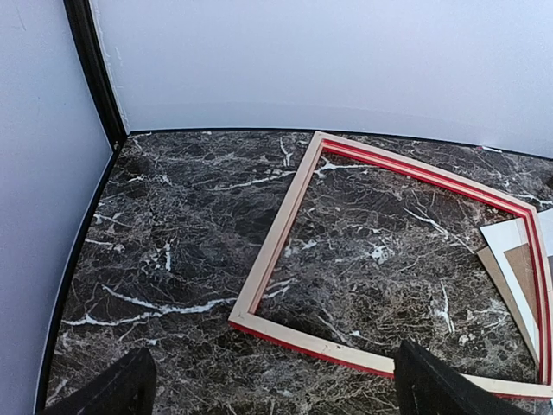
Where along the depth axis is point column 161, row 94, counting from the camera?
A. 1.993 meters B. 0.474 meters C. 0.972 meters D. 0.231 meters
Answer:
B
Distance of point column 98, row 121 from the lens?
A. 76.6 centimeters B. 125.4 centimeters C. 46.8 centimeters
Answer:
C
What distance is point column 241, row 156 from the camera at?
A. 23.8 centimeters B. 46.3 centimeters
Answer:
B
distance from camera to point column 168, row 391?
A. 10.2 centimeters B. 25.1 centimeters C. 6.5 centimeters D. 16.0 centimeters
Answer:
B
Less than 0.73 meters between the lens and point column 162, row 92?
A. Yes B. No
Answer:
A
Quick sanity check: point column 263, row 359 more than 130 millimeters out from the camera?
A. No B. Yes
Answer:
B
